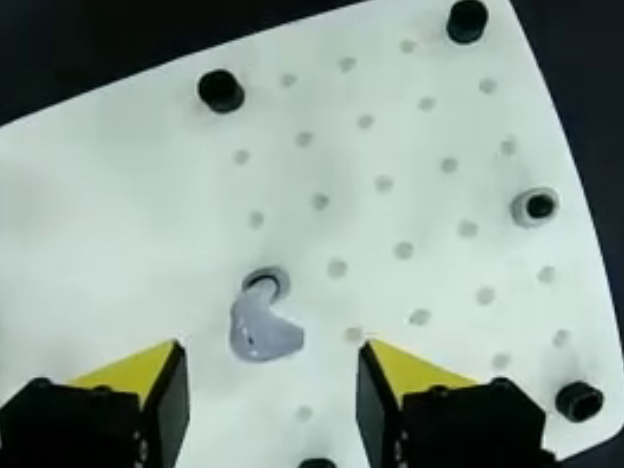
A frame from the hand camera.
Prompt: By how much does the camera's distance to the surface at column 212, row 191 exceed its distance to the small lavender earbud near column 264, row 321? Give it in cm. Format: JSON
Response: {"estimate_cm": 3.5}

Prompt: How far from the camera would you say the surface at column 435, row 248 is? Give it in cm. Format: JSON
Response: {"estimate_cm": 14.3}

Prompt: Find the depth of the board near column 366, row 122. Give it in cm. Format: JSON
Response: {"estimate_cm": 14.7}

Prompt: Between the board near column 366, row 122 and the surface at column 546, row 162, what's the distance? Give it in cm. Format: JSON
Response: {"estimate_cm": 5.7}

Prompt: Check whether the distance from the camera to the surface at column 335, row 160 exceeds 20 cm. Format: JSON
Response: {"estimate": false}

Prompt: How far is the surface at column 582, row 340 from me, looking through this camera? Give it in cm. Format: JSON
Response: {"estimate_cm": 13.5}

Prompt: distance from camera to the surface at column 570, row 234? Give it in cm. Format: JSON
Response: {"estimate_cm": 13.8}

